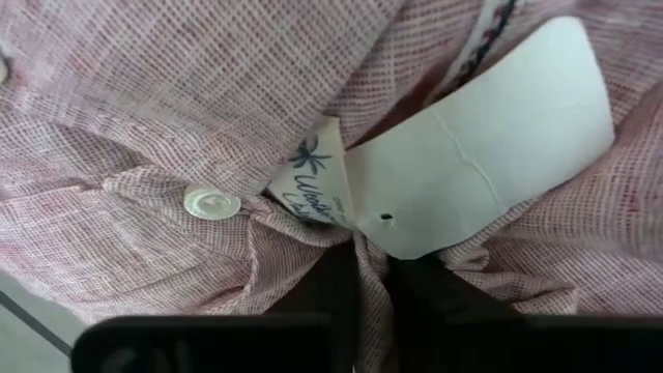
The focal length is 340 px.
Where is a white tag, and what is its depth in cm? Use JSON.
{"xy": [500, 141], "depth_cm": 7.1}
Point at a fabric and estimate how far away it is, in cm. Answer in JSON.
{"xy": [167, 94], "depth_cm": 6.5}
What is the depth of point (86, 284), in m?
0.097
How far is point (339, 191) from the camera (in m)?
0.077
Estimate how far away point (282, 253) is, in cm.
9.0
